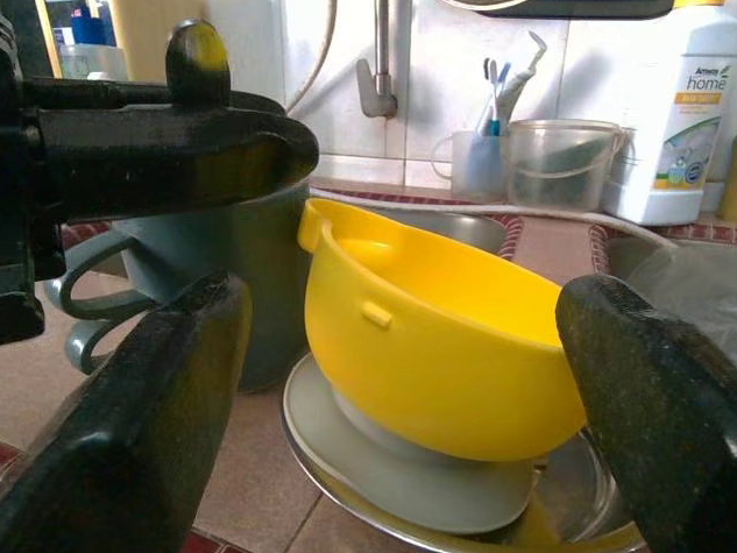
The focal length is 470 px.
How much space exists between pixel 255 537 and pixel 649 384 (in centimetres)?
13.6

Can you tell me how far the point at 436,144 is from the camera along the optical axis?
0.634m

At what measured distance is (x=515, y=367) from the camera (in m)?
0.113

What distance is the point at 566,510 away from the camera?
161 mm

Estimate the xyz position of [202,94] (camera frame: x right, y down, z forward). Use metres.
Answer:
(-0.046, -0.050, 0.127)

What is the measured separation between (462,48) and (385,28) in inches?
3.91

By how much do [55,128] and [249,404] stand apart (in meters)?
0.146

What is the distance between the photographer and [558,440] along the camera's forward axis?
0.414 ft

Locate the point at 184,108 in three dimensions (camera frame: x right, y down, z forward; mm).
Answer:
(-48, -44, 122)

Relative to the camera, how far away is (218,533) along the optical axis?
156mm

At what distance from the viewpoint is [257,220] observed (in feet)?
0.592

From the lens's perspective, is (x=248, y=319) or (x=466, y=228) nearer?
(x=248, y=319)

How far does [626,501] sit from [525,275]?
13.6cm

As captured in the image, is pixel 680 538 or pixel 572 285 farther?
pixel 572 285

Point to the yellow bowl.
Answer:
(445, 346)

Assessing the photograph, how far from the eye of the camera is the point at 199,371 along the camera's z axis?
0.227ft

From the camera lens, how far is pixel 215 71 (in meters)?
0.125

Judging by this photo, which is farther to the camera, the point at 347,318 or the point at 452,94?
the point at 452,94
